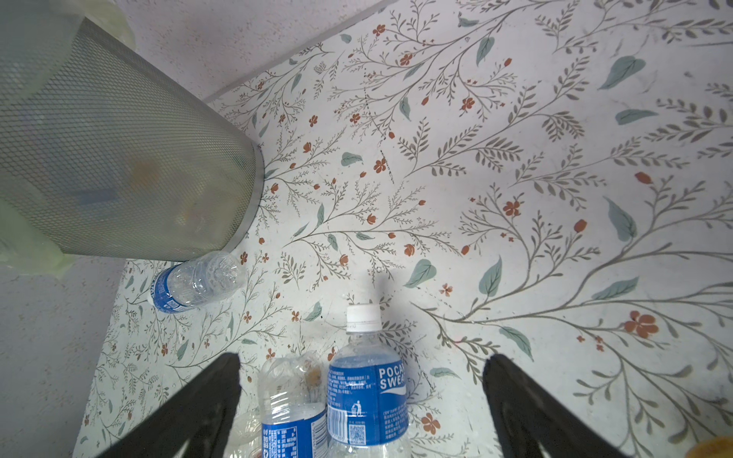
Shift needed to aim at the Pocari Sweat bottle seen at column 367, row 390, excluding any forward motion?
[A] right 2 millimeters and up 98 millimeters
[B] right 2 millimeters and down 98 millimeters
=> [B]
Question for the scene: gripper goes 100 millimeters ahead in its facing direction — is the Pocari Sweat bottle seen at column 367, row 390 still beyond it?
[A] Yes
[B] No
=> [B]
